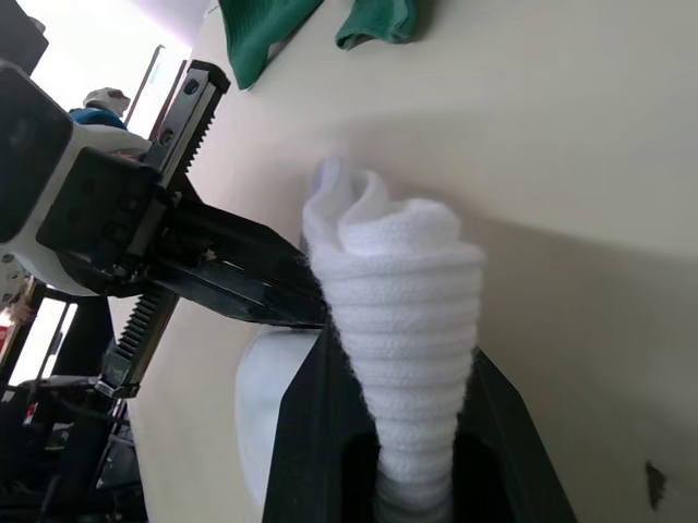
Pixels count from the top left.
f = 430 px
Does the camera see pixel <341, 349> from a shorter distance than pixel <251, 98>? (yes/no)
Yes.
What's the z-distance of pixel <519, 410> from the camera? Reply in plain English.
Depth: 6.7 cm.
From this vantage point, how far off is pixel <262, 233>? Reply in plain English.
Roughly 14.3 cm.
